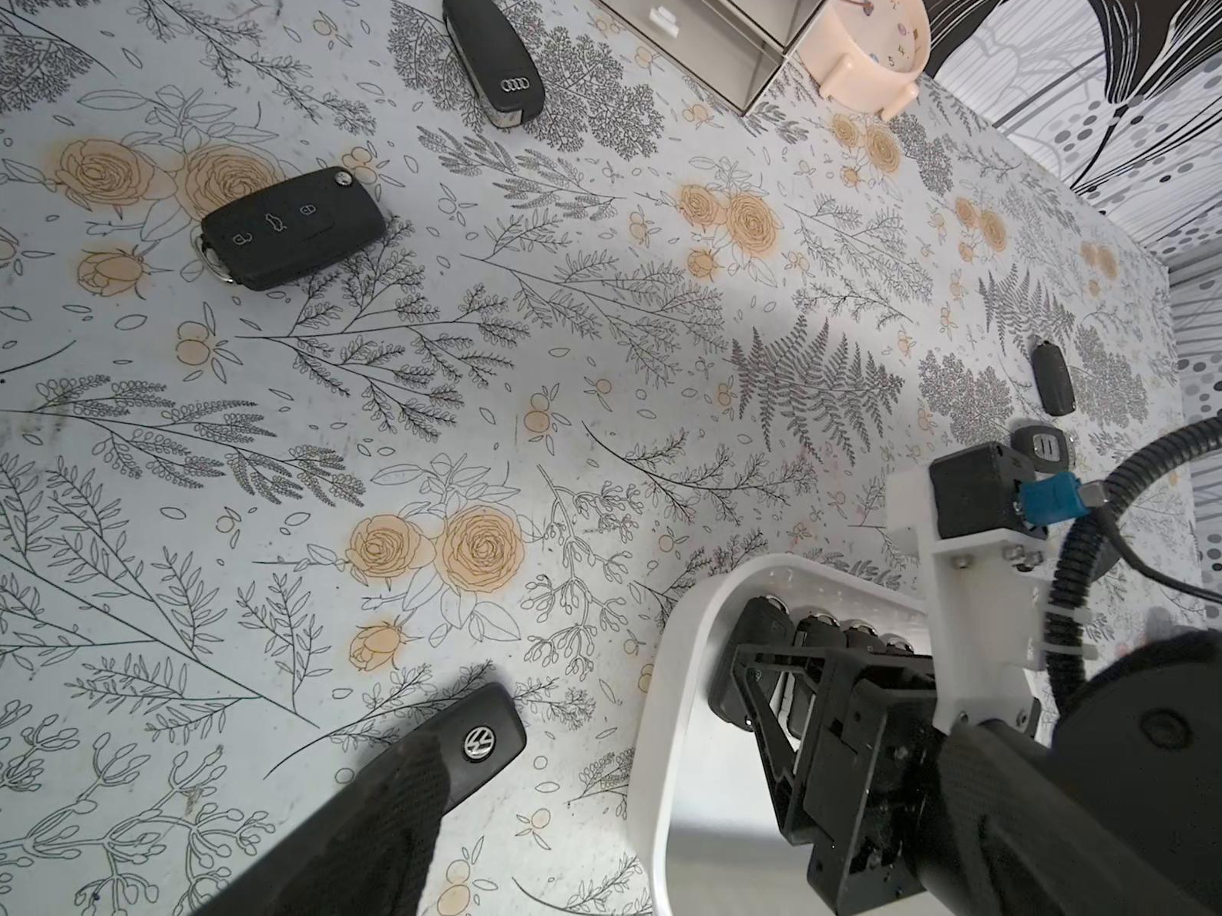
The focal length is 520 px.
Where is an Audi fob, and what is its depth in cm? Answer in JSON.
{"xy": [484, 38], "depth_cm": 27.2}
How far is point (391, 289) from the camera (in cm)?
25.1
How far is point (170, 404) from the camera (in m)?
0.207
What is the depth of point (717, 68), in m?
0.348
